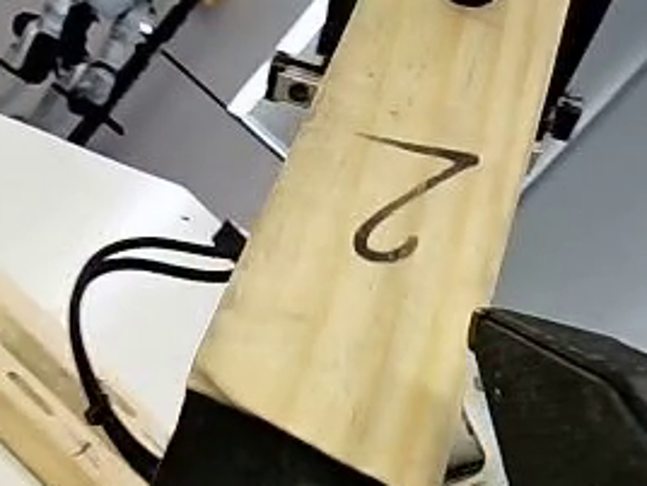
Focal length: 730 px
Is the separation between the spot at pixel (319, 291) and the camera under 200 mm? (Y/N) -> Y
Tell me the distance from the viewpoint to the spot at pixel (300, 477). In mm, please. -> The spot at pixel (300, 477) sits about 111 mm away.
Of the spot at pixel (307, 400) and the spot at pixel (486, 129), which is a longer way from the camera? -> It's the spot at pixel (486, 129).
